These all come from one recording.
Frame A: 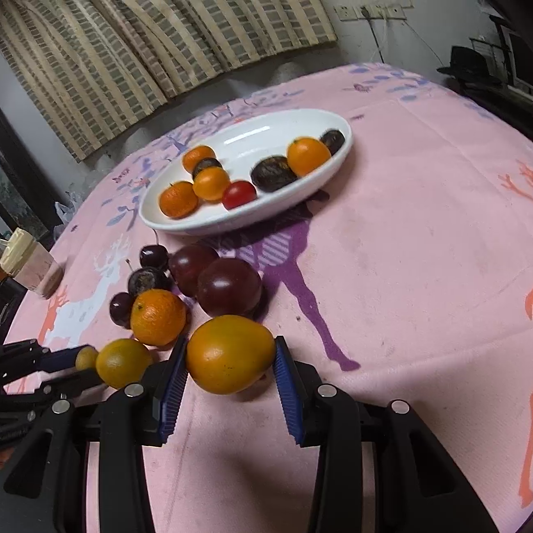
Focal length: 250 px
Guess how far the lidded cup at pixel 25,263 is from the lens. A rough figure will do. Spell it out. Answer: thirty-one centimetres
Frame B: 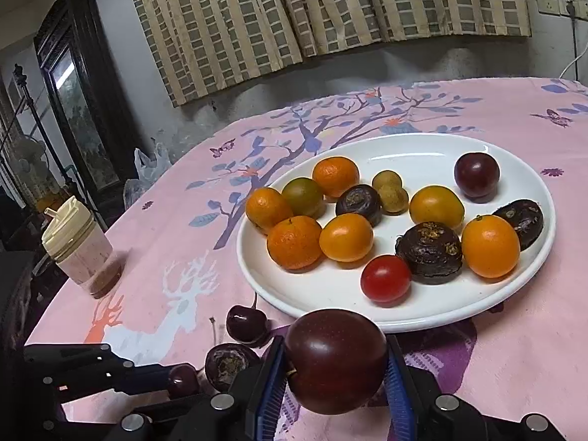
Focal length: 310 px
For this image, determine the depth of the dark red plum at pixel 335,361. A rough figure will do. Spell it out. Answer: ten centimetres
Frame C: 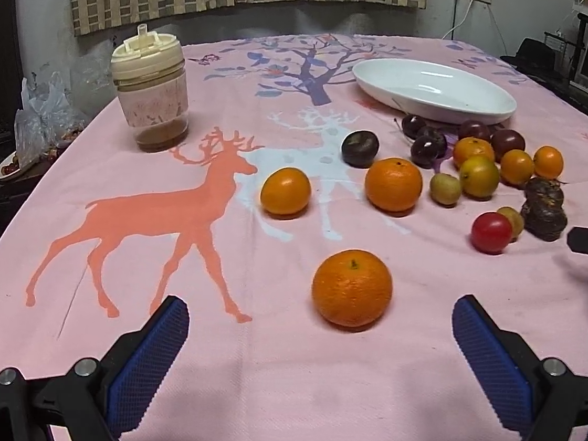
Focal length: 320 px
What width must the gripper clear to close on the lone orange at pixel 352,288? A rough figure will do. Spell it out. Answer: four centimetres
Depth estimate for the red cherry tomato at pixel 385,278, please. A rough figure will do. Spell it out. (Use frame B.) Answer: eighteen centimetres
